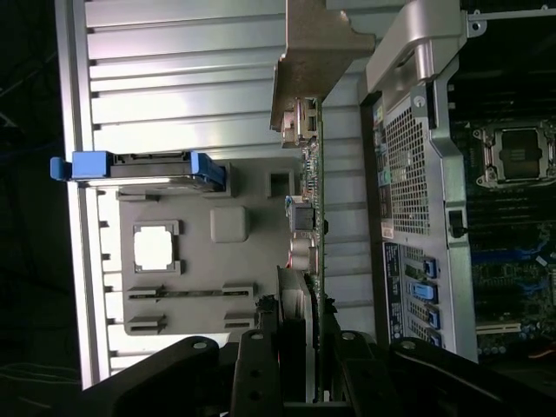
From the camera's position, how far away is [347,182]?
0.415m

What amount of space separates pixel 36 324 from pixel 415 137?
1.493m

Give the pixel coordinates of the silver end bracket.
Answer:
(316, 51)

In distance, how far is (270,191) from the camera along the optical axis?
1.236 ft

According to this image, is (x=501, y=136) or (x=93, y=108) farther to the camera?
(x=93, y=108)

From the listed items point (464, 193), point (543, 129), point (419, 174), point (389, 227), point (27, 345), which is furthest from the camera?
point (27, 345)

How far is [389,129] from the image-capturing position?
350 mm

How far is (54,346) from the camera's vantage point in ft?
4.156

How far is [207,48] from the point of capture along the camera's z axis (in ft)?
1.369

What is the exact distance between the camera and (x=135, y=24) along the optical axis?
16.53 inches

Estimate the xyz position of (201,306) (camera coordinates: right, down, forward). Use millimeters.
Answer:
(-91, 112, 408)

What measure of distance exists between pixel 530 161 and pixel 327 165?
235mm

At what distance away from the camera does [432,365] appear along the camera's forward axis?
0.092 m

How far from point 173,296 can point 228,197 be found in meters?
0.130

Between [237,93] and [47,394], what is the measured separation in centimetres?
145.4

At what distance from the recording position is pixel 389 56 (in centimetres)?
29.6

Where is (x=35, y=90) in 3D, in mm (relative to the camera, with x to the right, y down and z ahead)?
(-919, -464, 1284)

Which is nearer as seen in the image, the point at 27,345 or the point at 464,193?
the point at 464,193
